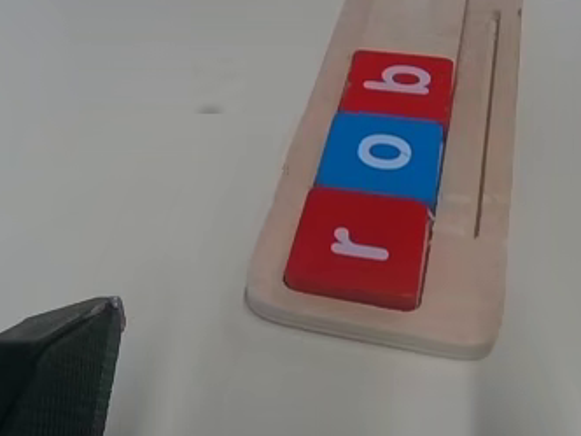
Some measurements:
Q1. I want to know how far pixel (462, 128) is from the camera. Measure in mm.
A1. 189 millimeters.

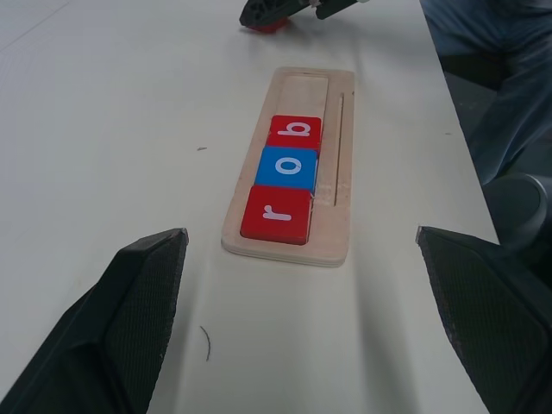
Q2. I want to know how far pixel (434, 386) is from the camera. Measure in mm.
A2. 122 millimeters.

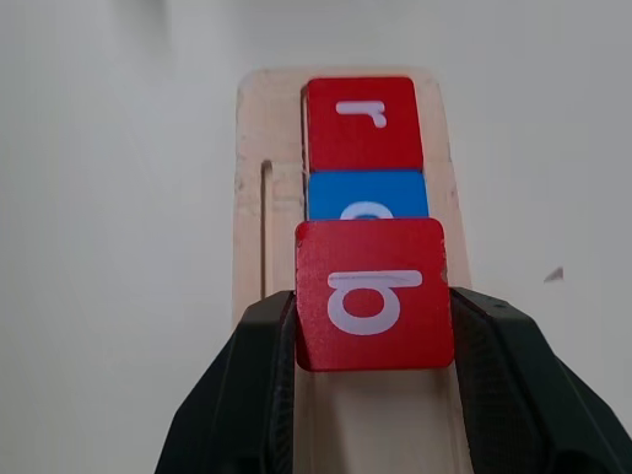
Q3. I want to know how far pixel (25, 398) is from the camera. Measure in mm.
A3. 120 millimeters.

